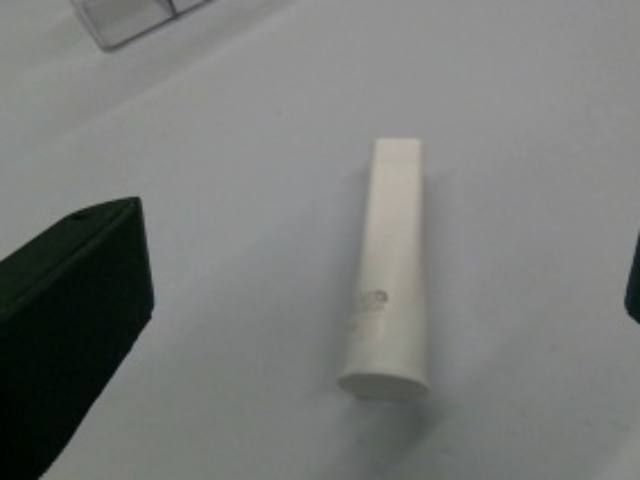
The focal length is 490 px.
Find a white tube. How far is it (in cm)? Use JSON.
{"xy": [390, 268], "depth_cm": 15.6}
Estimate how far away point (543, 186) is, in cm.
19.2
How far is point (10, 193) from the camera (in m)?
0.215
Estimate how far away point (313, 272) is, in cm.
18.2
